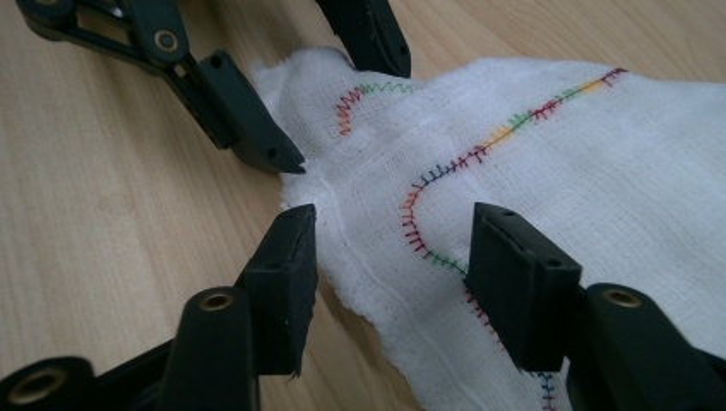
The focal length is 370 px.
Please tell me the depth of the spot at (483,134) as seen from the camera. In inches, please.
About 4.0 in
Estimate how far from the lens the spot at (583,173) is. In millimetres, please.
About 100 mm
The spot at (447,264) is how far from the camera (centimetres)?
About 9.3 cm
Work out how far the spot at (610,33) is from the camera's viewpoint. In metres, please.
About 0.189 m
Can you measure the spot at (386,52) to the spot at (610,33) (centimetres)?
About 13.9 cm
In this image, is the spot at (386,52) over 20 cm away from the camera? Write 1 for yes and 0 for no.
0
